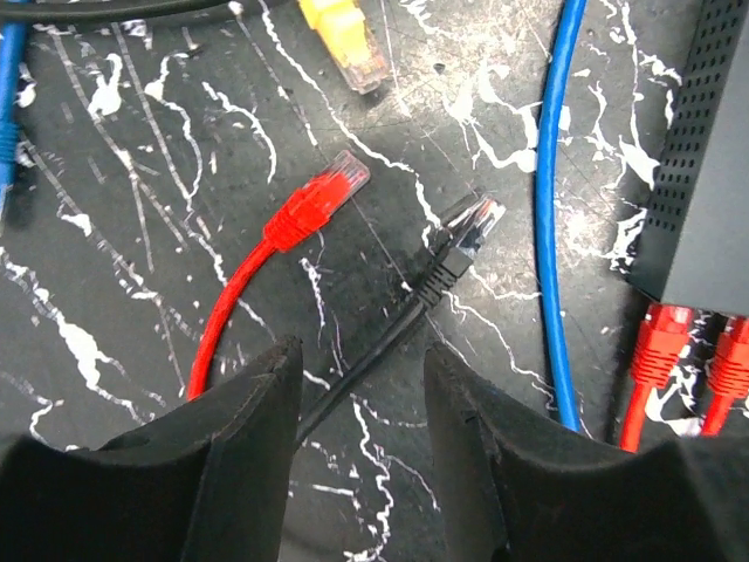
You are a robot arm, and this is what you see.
If the red plug located at (744, 348) were pushed directly away from the centre of the photo, which way would it move in the image, right or left?
Answer: Right.
As the camera sees it, on which side, left or right, is the red plug located at (744, 348) free to be touched without a sideways swipe also catching the yellow plug located at (358, 63)?
Answer: Right.
